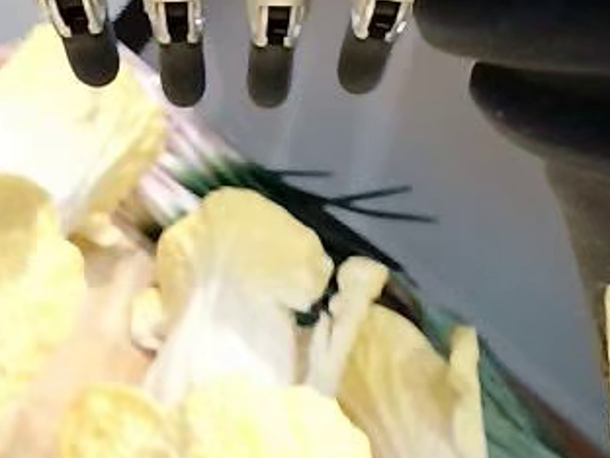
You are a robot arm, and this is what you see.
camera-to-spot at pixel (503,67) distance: 8 centimeters.
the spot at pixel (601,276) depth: 9 centimeters.
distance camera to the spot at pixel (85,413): 14 centimeters.
